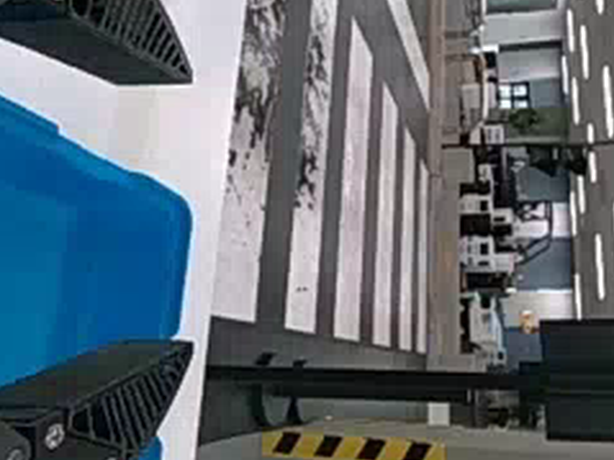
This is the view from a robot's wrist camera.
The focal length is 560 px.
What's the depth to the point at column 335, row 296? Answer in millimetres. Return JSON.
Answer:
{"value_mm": 3468}
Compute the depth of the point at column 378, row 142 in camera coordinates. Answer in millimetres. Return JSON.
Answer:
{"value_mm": 4589}
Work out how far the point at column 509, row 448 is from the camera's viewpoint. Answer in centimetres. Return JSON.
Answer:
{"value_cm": 216.8}
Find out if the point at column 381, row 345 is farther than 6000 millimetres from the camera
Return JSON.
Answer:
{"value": false}
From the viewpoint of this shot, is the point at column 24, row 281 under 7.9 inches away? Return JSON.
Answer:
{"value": false}
